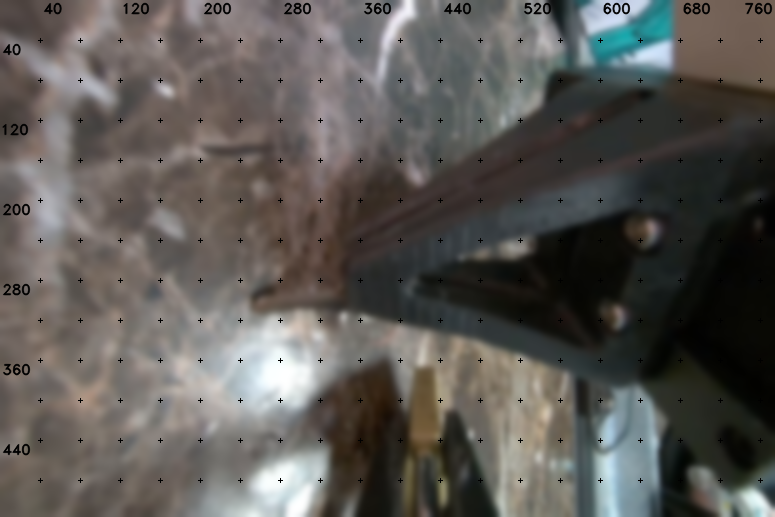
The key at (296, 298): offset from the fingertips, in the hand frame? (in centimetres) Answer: Roughly 2.9 centimetres left, 4.2 centimetres up and 0.3 centimetres forward.
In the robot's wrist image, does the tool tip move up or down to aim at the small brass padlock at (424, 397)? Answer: Up, as the camera sees it.
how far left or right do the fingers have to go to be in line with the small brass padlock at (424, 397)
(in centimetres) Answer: Close to 0.1 centimetres right.
